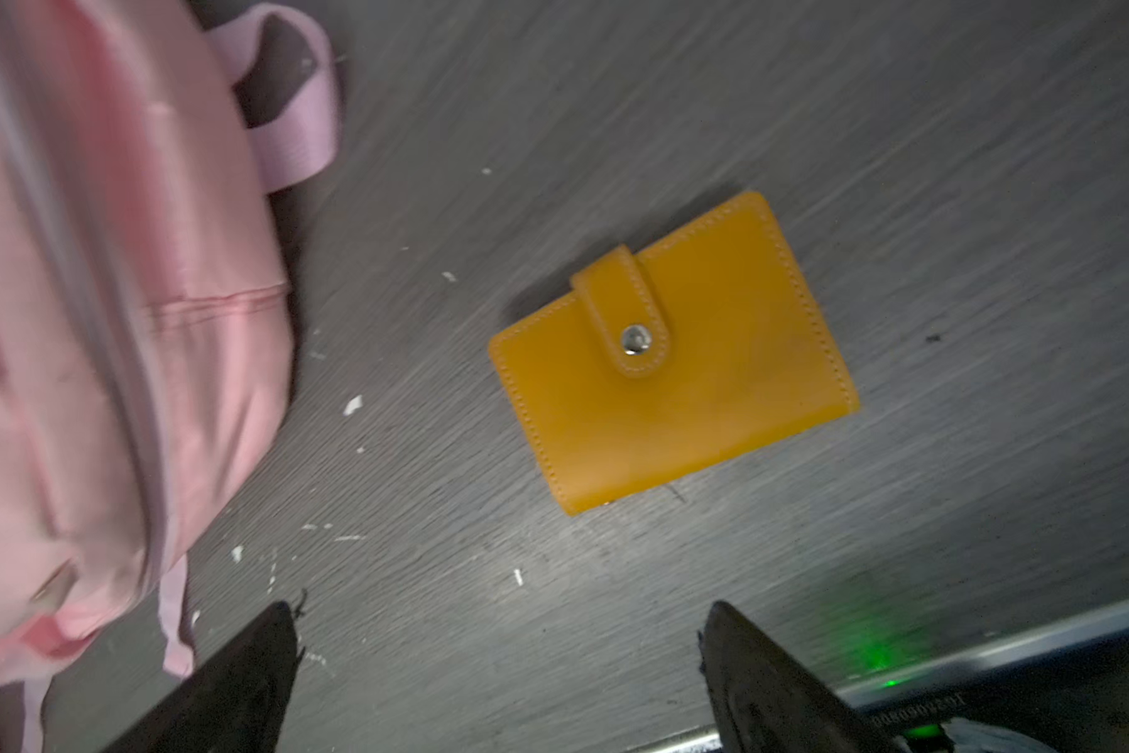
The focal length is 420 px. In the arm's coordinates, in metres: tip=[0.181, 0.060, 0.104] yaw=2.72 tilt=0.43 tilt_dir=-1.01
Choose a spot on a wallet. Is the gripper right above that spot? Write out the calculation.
Wallet: pixel (676, 352)
Going straight down, the gripper lands at: (571, 476)
Gap right in the picture ~ 0.033 m
Gap up in the picture ~ 0.046 m
Picture right, in the arm's axes = (cos(yaw), sin(yaw)) = (cos(2.72), sin(2.72)) = (-0.912, 0.409)
Picture up, in the arm's axes = (-sin(yaw), cos(yaw)) = (-0.409, -0.912)
Move = gap right * picture right + gap up * picture up = 0.033 * (-0.912, 0.409) + 0.046 * (-0.409, -0.912) = (-0.049, -0.028) m
Target = tip + move = (0.181, 0.060) + (-0.049, -0.028) = (0.132, 0.032) m
Length of the move = sqrt((-0.049)**2 + (-0.028)**2) = 0.056 m
Lined up (within 0.02 m)? 0.056 >= 0.02, so no
